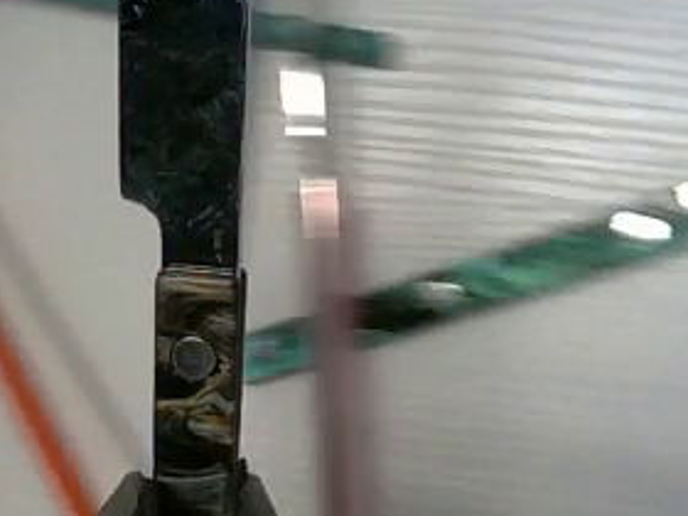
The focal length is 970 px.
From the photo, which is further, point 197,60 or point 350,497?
point 350,497

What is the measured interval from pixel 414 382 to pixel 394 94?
0.230 ft

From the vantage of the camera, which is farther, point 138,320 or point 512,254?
point 138,320

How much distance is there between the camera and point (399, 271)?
0.240 metres

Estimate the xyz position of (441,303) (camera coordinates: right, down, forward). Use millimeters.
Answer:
(23, 11, 236)

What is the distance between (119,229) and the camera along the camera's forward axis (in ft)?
0.852

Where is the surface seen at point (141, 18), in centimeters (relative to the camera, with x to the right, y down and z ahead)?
(-2.6, -3.0, 12.5)

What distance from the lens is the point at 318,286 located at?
24.5 cm

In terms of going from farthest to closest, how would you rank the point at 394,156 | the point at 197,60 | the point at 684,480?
the point at 394,156, the point at 684,480, the point at 197,60

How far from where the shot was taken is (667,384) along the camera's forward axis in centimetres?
22.4

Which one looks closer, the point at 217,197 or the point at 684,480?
the point at 217,197

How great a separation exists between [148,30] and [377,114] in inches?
4.89

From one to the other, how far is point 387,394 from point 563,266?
0.051 meters

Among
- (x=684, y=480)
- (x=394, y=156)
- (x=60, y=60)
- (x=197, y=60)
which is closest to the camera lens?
(x=197, y=60)

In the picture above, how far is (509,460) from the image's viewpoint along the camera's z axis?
0.231 m

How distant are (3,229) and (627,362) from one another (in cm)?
16.9

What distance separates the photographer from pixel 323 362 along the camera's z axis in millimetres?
243

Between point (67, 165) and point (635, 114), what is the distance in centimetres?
14.5

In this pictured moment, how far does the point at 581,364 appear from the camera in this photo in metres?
0.229

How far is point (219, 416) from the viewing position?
135mm

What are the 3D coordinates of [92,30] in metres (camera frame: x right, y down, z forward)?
(-0.069, -0.061, 0.265)

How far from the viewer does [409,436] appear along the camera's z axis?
0.237 m

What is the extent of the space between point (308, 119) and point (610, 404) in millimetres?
101
